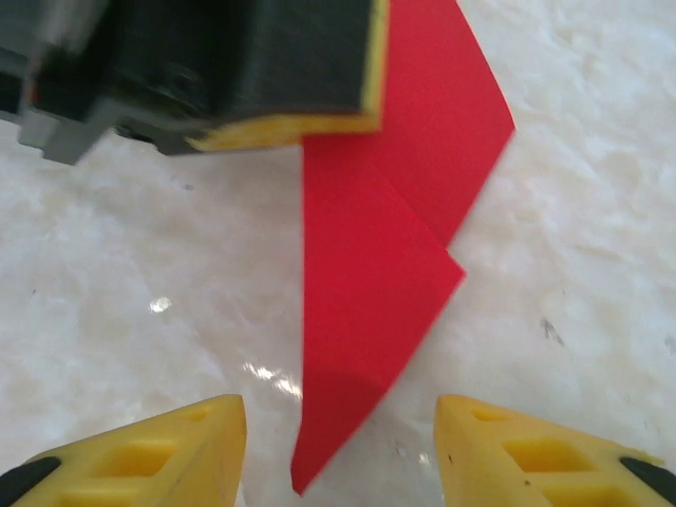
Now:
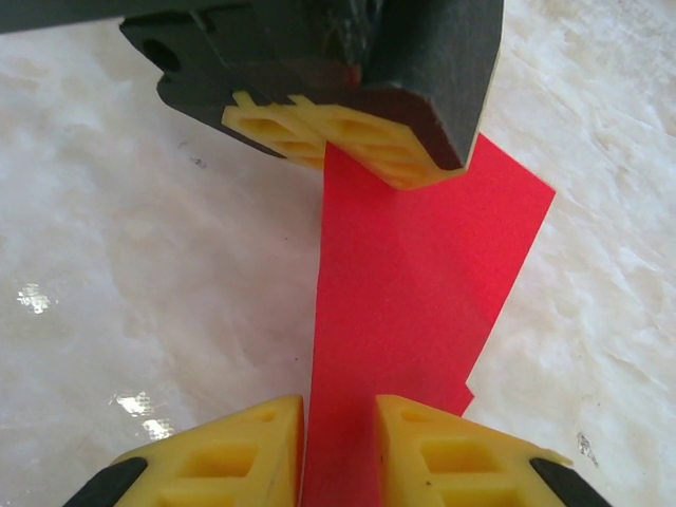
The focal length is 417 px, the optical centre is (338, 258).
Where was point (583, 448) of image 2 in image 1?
[548, 332]
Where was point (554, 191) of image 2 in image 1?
[508, 107]
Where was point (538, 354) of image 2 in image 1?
[497, 262]
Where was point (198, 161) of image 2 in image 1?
[186, 186]
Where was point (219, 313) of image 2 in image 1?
[223, 293]
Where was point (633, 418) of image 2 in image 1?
[601, 296]
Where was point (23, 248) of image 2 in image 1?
[89, 283]
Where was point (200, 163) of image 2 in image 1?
[188, 187]
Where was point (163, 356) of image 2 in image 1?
[191, 331]
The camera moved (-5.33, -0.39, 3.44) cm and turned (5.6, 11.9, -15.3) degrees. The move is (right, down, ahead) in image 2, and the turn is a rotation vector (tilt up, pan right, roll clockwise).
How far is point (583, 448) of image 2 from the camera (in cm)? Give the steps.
Same point in image 1: (548, 332)
Lens distortion: small
Without the rotation = (548, 332) rotated by (-5.6, -11.9, 15.3) degrees = (423, 407)
Disparity in x = 423 - 583 = -160 px
Pixels from centre = 423 - 338 = 85 px
Depth = (focal length * move right - pixels from centre * move ahead) / disparity = (417 * (-5.33) - 85 * 3.44) / (-160) = (-2222.61 - 292.4) / (-160) = -2515.01 / (-160) = 15.7 cm
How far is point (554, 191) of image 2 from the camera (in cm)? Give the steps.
Same point in image 1: (508, 107)
Lens distortion: small
Without the rotation = (508, 107) rotated by (-5.6, -11.9, 15.3) degrees = (437, 194)
Disparity in x = 437 - 554 = -117 px
Pixels from centre = 437 - 338 = 99 px
Depth = (focal length * move right - pixels from centre * move ahead) / disparity = (417 * (-5.33) - 99 * 3.44) / (-117) = (-2222.61 - 340.56) / (-117) = -2563.17 / (-117) = 21.9 cm
